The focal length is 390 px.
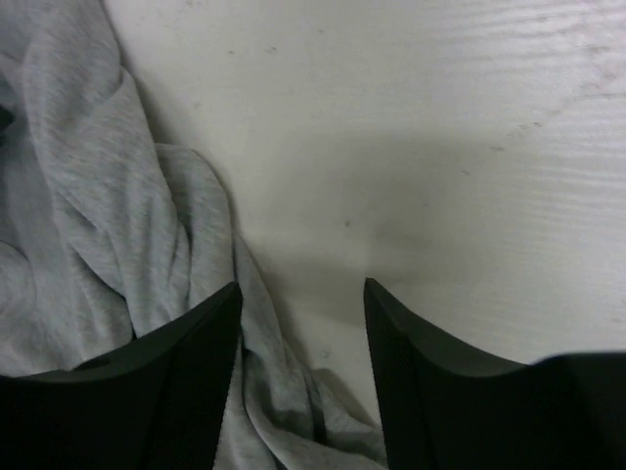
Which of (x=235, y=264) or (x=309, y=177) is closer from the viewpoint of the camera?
(x=309, y=177)

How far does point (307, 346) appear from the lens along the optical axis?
0.175 m

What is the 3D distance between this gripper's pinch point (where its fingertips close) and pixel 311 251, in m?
0.018

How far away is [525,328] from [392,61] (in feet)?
0.334

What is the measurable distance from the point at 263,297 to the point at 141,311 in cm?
6.4

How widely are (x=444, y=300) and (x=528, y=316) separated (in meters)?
0.028

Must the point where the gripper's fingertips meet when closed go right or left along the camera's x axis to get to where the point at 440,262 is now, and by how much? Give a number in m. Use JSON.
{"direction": "right", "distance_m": 0.050}

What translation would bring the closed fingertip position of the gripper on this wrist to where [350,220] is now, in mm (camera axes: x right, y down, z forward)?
(19, -26, -1)

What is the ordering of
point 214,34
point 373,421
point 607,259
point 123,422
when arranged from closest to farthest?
point 123,422
point 607,259
point 214,34
point 373,421

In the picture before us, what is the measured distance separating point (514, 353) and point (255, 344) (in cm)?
10.3

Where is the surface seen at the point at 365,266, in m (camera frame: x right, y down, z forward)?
(0.020, 0.011, 0.151)

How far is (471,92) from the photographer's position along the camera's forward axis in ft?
0.389

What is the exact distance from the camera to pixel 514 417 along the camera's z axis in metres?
0.045

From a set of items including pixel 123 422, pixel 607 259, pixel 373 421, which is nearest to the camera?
pixel 123 422

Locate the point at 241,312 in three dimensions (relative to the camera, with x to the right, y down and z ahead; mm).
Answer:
(-30, 30, 155)

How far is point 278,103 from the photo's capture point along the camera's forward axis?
0.478ft

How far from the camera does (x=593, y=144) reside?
0.361ft

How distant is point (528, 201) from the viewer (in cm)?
12.1

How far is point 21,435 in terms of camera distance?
4.5cm

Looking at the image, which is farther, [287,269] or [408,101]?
[287,269]

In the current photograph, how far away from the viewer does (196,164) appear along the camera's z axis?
0.168m

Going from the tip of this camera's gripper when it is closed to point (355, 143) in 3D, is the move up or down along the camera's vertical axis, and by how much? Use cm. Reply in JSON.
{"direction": "up", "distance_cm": 5.3}

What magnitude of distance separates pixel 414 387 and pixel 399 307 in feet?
0.112

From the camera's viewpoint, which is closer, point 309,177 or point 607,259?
point 607,259

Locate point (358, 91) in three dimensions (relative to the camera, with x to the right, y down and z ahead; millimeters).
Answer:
(15, -51, 133)

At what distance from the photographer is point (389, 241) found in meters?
0.144

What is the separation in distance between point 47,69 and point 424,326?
187 mm
